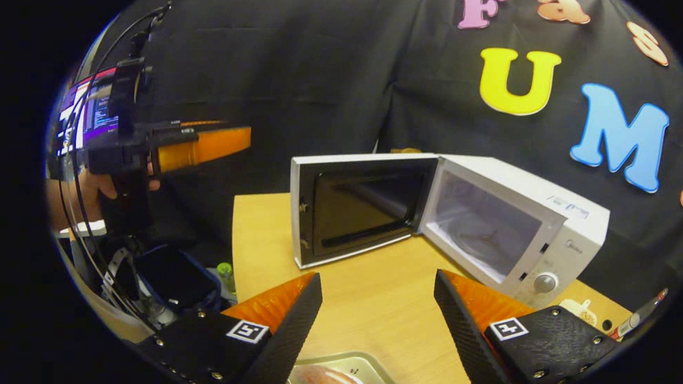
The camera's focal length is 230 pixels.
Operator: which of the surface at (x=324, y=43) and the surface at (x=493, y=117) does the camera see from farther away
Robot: The surface at (x=324, y=43) is the farther one.
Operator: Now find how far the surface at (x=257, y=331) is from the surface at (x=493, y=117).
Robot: Straight line: 89.8 cm.
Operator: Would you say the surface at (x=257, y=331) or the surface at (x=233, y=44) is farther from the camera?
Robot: I'd go with the surface at (x=233, y=44).
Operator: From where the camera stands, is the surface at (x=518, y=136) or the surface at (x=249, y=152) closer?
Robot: That would be the surface at (x=518, y=136).
